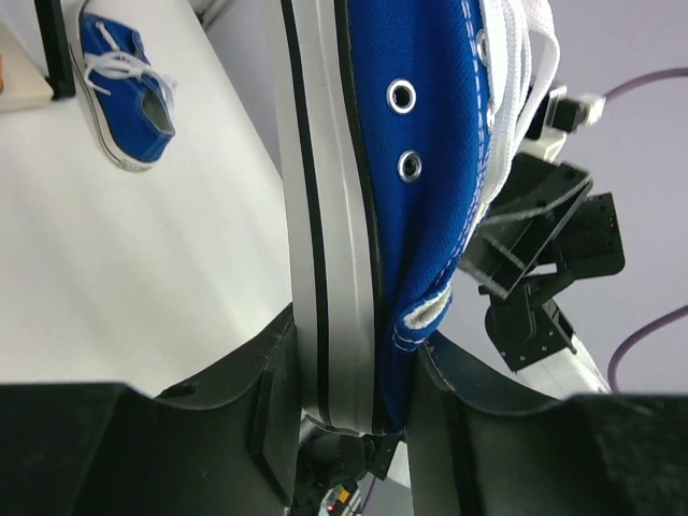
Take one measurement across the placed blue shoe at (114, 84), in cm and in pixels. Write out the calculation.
Actual size ≈ 8.6 cm
Opposite edges: (86, 94), (156, 71)
Size in pixels = √((156 - 86)² + (94 - 71)²) = 74 px
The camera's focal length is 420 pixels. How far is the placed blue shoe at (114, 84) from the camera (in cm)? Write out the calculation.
Distance = focal length × actual size / size in pixels = 420 × 8.6 / 74 = 48.8 cm
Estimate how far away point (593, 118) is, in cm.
32.0
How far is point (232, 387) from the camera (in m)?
0.075
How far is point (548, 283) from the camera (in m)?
0.364
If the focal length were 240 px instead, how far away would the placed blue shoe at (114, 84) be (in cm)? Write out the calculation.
Distance = focal length × actual size / size in pixels = 240 × 8.6 / 74 = 27.9 cm
